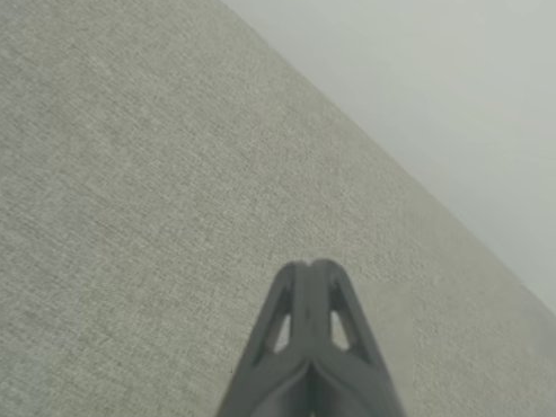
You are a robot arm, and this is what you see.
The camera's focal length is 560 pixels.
[request] What's the range from the camera to the point at x=415, y=291? (Unit: centimeters)
[reply] I'd estimate 34.9 centimetres.
[request] Need depth of the point at x=545, y=183 from the camera. (Unit: centimeters)
[reply] Close to 67.6 centimetres.
[request] What's the additional depth of the point at x=476, y=305 compared with the point at x=255, y=240? (Unit: centimeters)
[reply] Just about 12.5 centimetres.
[request] What's the camera's distance to the point at x=441, y=356? (Unit: centimeters)
[reply] Somewhere near 32.4 centimetres.
[request] The point at x=25, y=157 and the point at x=412, y=249: which of them is farther from the lens?
[reply] That's the point at x=412, y=249.
[request] Taking depth into account, what's the distance between the point at x=545, y=183 and the point at x=25, y=157? (Unit: centimeters)
[reply] Estimated: 63.0 centimetres.
[request] What distance separates the point at x=415, y=291 from the point at x=476, y=305? (Unit: centimeters)
[reply] About 8.0 centimetres.
